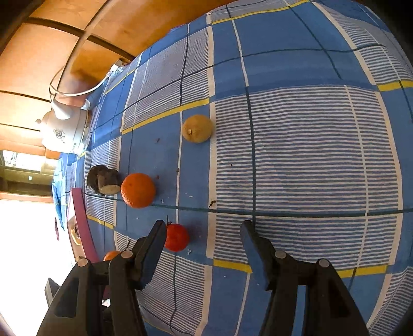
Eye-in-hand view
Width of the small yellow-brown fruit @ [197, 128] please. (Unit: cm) From the image, the width of the small yellow-brown fruit @ [197, 128] is estimated at 2.8 cm.
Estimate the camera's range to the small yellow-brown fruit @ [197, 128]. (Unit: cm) The depth of the small yellow-brown fruit @ [197, 128] is 12.9 cm.
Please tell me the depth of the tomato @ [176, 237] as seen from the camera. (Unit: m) Looking through the camera, the tomato @ [176, 237] is about 0.132 m away.
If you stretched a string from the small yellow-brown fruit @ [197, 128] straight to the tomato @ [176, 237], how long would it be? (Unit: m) In the real scene, the small yellow-brown fruit @ [197, 128] and the tomato @ [176, 237] are separated by 0.095 m, point to point.
